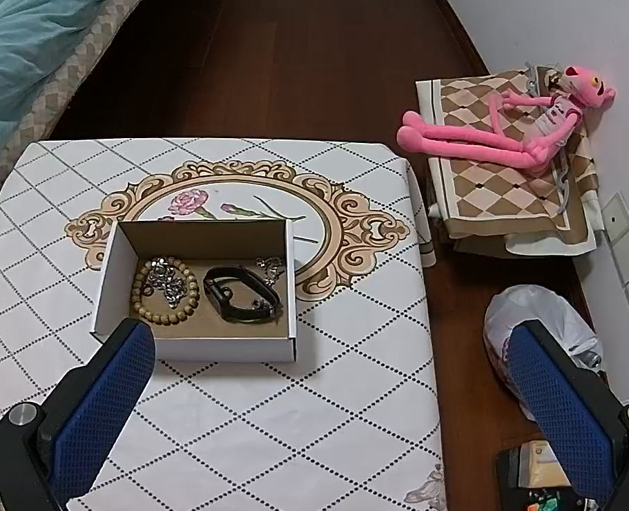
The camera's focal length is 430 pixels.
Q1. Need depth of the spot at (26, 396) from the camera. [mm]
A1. 363 mm.

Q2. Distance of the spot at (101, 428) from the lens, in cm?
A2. 8 cm.

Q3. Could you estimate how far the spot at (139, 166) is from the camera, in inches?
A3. 21 in.

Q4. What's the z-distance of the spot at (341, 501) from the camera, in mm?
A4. 337 mm.

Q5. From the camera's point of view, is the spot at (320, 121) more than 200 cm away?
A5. No.

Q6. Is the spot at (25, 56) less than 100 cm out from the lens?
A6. Yes.

